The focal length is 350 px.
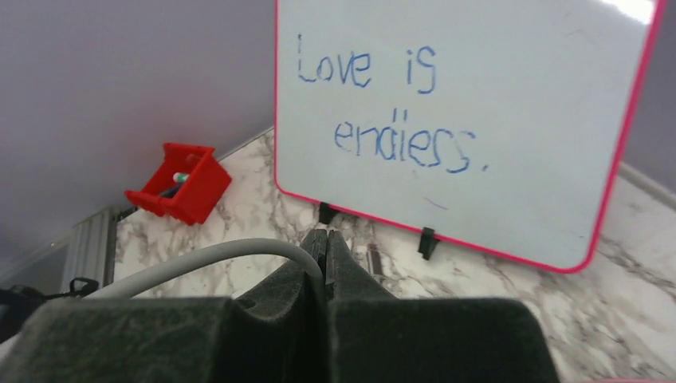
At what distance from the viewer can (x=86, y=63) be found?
1.801ft

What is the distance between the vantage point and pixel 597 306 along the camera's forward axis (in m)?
0.333

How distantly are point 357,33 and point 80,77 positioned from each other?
1.533 ft

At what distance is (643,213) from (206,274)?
566 millimetres

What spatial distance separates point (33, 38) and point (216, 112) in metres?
0.282

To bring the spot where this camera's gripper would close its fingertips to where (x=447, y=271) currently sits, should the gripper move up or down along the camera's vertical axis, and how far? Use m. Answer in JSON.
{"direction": "down", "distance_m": 0.072}

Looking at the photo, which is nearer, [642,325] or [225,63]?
[642,325]

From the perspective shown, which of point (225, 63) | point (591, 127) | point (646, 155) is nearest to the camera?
point (591, 127)

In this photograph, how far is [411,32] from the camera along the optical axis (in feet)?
1.231

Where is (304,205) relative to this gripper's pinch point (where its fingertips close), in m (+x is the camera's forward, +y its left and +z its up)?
(0.393, 0.050, 0.000)

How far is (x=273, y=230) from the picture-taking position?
0.535 meters

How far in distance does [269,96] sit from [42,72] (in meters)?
0.364

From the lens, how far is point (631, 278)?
0.336 m

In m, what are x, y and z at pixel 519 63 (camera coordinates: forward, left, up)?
(0.320, -0.167, 0.121)

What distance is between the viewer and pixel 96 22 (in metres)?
0.522

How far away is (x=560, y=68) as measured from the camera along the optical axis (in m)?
0.301

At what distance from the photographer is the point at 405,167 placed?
0.410 m

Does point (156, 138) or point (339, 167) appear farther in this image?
point (156, 138)

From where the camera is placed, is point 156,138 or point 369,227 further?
point 156,138

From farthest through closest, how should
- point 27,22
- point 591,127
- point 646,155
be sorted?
point 27,22, point 646,155, point 591,127

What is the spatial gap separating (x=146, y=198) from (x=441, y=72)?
0.494 metres

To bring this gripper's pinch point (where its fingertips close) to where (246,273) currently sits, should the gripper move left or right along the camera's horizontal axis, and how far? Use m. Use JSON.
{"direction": "left", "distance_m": 0.131}

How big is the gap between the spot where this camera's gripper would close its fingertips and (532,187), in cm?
26.7

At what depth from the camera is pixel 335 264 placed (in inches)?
3.96

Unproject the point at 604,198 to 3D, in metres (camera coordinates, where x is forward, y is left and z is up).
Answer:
(0.300, -0.233, -0.004)

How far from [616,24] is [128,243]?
75.1cm

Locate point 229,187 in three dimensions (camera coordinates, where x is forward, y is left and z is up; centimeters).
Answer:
(63.4, 20.2, 1.2)
